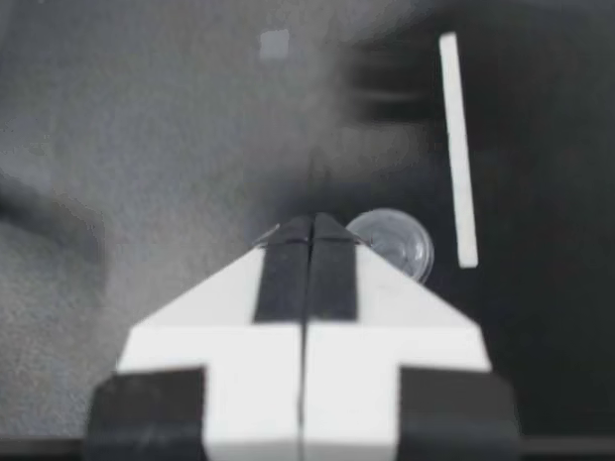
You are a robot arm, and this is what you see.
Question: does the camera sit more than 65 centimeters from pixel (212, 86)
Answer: Nope.

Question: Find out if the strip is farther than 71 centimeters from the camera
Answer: Nope.

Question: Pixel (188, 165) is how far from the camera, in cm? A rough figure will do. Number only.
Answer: 37

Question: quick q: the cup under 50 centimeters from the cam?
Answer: Yep.

